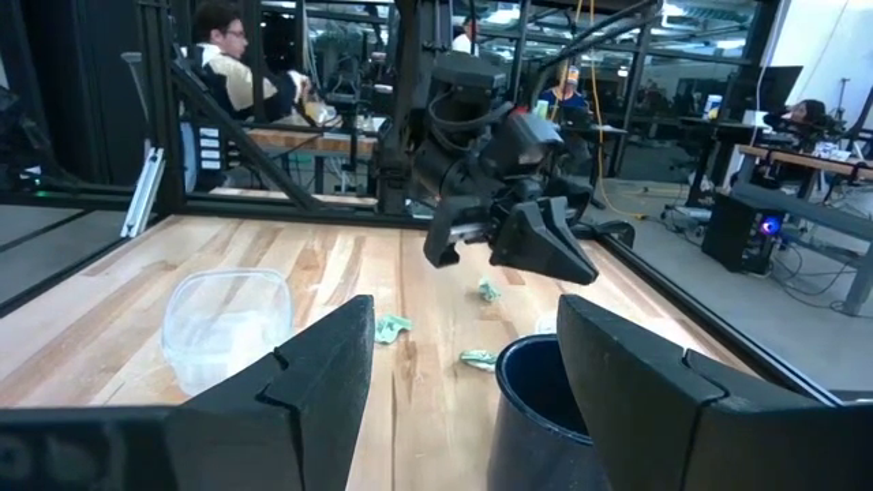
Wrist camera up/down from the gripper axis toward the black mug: Down
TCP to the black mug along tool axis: 45 mm
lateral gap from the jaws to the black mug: Right by 35 mm
